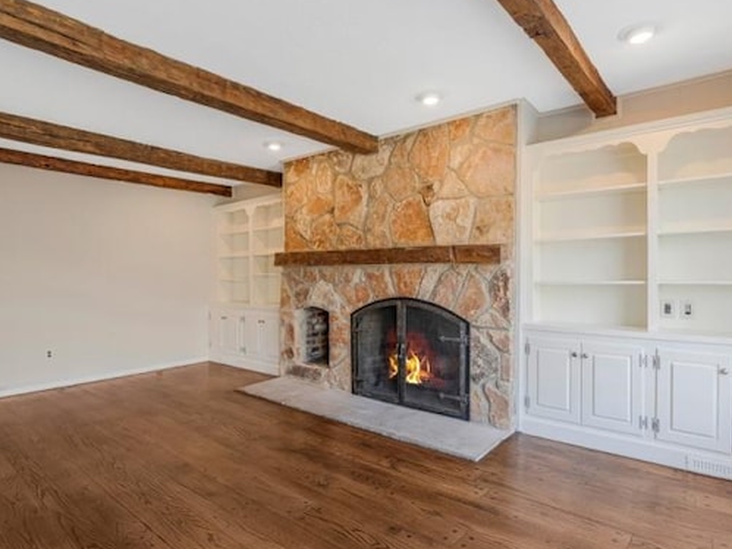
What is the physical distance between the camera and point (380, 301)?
4.44 metres

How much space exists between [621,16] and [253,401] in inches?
167

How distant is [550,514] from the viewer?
2489 mm

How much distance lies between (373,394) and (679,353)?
8.52 feet

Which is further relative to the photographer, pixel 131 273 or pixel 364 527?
pixel 131 273

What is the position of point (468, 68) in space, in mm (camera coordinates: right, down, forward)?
(683, -1382, 2959)

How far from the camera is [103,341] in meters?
5.49

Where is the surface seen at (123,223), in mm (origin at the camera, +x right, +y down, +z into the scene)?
(-3212, -672, 5709)

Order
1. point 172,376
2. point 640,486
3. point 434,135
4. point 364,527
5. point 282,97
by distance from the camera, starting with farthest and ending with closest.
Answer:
point 172,376
point 434,135
point 282,97
point 640,486
point 364,527

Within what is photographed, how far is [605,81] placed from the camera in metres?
3.16

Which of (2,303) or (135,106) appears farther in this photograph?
(2,303)

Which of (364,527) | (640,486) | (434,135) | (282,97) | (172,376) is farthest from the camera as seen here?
(172,376)

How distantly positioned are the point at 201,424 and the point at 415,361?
79.9 inches

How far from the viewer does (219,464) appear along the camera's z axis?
307 cm

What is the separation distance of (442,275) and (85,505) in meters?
3.05

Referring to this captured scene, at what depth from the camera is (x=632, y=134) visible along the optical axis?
10.7ft

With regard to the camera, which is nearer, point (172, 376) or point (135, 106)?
point (135, 106)

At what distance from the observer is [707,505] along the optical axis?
260 cm

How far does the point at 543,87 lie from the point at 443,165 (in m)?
1.03

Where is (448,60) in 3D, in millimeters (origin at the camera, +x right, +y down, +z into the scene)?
(524, -1377, 2842)

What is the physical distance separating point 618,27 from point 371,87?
1549 mm

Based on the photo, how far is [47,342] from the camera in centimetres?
504

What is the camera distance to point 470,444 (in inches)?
132
